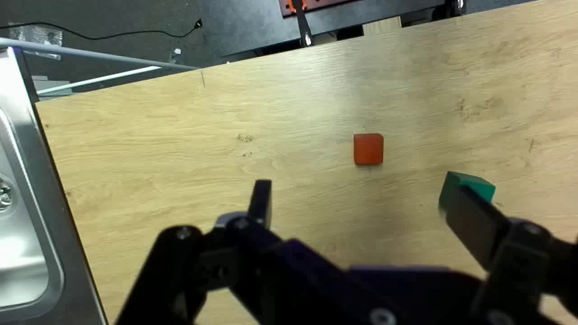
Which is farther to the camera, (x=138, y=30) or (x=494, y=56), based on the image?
(x=138, y=30)

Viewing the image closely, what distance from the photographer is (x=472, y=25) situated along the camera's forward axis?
1.530 ft

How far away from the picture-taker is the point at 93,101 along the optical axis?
1.760 feet

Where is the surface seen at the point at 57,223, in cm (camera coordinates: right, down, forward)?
(-41.3, 10.6, 58.6)

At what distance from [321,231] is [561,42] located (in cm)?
43.9

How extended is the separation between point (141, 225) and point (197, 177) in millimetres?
137

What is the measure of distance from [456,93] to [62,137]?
0.630 metres

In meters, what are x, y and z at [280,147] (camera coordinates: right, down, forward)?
(-0.018, -0.025, 0.524)

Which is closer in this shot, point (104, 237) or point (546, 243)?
point (546, 243)

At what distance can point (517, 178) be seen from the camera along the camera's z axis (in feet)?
1.653

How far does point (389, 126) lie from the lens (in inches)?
19.80

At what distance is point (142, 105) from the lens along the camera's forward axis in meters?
0.531

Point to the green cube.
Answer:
(476, 185)

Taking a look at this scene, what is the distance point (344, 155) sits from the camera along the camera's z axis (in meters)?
0.518

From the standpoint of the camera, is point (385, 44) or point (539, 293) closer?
point (539, 293)

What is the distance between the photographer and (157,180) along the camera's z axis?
55.4 centimetres

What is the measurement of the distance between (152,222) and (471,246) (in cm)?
53.9

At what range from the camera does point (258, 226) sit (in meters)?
0.116
